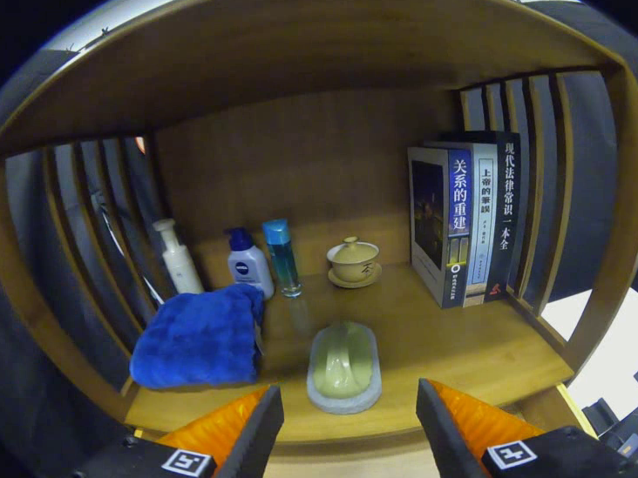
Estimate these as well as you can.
Q: With the soap dish seen at (344, 378) as zero, what's the depth of the desk seen at (462, 344), in centimeters? Format: JSON
A: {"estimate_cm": 6.2}
Q: With pixel (315, 66) as zero, what's the depth of pixel (254, 240), in centimeters? Format: JSON
A: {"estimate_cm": 21.9}
Q: Along the viewing direction, how far away is the blue towel seen at (199, 337), in centimeters? Format: JSON
A: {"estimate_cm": 28.1}
Q: For this image, determine the depth of pixel (217, 152). [centimeters] Format: JSON
A: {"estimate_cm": 42.3}
Q: What's farther from the viewpoint: pixel (253, 371) or pixel (401, 416)? Format: JSON
A: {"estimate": "pixel (253, 371)"}
Q: Estimate the real-world distance between the blue towel seen at (199, 337) and the soap dish seen at (344, 378). [centimeters] Format: JSON
A: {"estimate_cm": 17.1}
Q: What is the true 3D distance from pixel (343, 180) to pixel (253, 371), in centimeters? Format: JSON
A: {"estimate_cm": 34.1}
Q: For this image, determine the depth of pixel (343, 180). [centimeters] Format: JSON
A: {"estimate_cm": 44.9}
